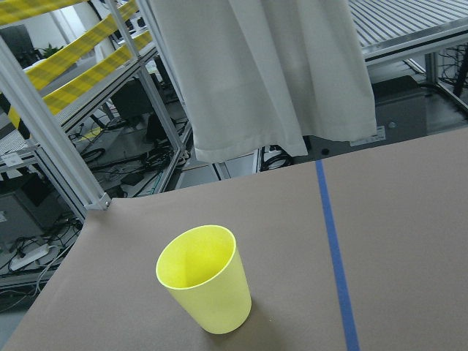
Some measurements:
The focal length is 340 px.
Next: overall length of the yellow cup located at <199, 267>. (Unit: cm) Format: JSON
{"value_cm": 10}

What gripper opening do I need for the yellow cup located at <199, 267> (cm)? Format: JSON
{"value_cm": 7}

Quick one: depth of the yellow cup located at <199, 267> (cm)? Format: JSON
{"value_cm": 35}

